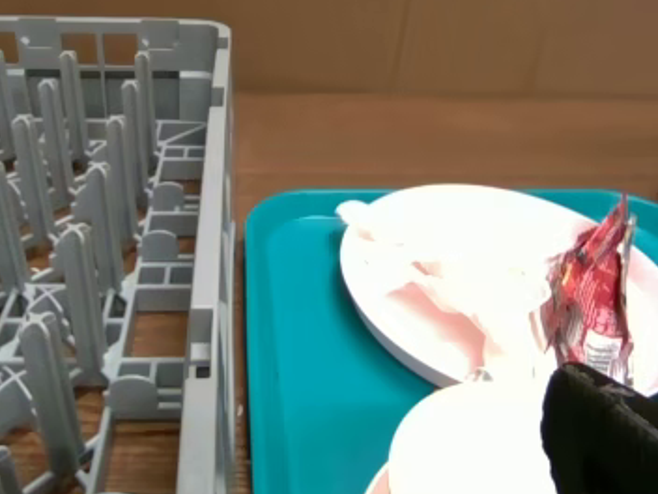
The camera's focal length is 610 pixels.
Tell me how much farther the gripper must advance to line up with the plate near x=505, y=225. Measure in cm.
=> Around 27.9 centimeters to go.
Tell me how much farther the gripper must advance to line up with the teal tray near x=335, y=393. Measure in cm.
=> Around 14.7 centimeters to go.
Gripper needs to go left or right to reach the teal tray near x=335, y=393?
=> It's right for the teal tray near x=335, y=393.
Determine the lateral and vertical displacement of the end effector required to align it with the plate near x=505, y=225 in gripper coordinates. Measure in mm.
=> Move the gripper 166 millimeters right and 139 millimeters down.
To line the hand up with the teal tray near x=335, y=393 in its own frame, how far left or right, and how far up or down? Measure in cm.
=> Move 3.8 centimeters right and 15.4 centimeters down.
